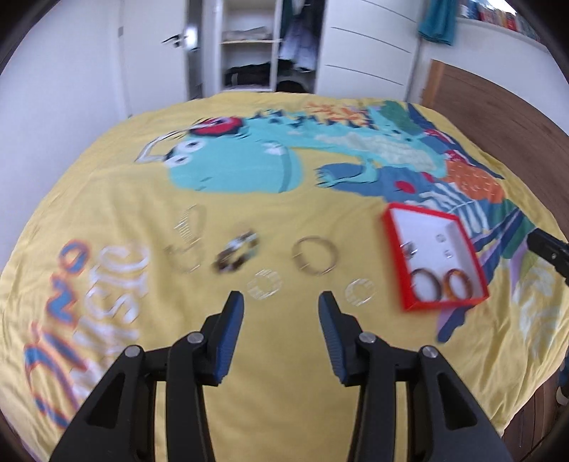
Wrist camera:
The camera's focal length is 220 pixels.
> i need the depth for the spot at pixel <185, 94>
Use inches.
It's 51.7 in away.
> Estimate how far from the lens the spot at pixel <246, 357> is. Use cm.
The depth is 23.5 cm.
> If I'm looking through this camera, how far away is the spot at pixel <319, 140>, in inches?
About 23.6 in from the camera.
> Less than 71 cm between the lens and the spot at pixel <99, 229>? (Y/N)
Y
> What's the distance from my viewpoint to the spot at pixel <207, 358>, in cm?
Depth: 6.9 cm.
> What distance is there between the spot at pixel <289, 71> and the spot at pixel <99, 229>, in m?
Best guess: 1.540 m.
